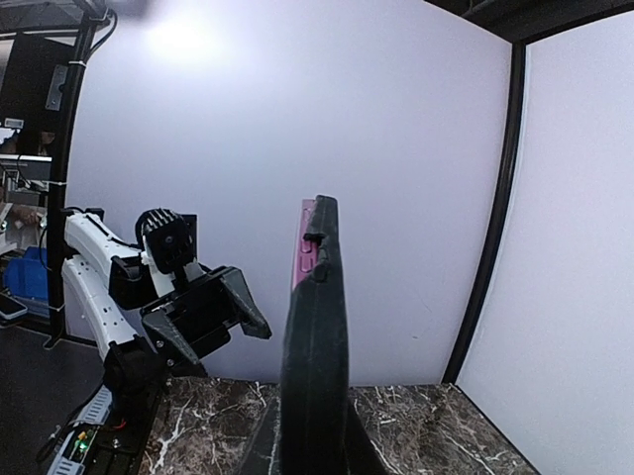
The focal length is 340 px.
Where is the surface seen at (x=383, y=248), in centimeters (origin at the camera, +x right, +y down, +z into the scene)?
(16.9, 2.3, 73.9)

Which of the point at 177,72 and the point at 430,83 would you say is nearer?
the point at 177,72

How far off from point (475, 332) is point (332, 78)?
28.19 inches

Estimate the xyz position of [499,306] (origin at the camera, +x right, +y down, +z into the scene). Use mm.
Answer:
(470, 166, 730)

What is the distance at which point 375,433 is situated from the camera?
57.1 cm

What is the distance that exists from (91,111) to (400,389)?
0.93 metres

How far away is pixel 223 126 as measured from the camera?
2.063 feet

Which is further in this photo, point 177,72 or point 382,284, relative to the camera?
point 382,284

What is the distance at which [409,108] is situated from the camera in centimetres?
68.6

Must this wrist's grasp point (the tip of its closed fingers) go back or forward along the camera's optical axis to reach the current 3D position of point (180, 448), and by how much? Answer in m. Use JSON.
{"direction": "back", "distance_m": 0.031}

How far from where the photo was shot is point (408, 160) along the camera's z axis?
0.71 metres

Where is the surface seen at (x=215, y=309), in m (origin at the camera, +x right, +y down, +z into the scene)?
(-0.088, 0.068, 0.313)

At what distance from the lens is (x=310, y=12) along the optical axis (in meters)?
0.61

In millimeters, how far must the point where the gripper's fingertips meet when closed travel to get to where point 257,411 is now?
578

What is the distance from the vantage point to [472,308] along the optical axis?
80.0 centimetres

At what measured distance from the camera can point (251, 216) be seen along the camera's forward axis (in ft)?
2.21

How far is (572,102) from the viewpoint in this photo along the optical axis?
0.55 meters

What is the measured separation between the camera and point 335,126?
667mm

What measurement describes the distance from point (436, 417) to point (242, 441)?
41.8cm

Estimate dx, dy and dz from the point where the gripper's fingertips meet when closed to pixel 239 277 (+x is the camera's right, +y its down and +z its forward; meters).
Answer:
(-0.063, -0.016, 0.213)

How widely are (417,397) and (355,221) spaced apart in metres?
0.44

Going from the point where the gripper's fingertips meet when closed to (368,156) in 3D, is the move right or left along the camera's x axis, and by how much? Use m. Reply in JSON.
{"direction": "right", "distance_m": 0.126}

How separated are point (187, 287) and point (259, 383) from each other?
1.520ft

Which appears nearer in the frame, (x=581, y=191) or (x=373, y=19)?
(x=581, y=191)

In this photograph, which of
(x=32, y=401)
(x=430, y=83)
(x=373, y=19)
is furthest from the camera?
(x=430, y=83)

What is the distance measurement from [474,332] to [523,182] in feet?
1.33

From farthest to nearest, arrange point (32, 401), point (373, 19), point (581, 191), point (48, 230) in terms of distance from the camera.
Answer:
1. point (373, 19)
2. point (48, 230)
3. point (581, 191)
4. point (32, 401)
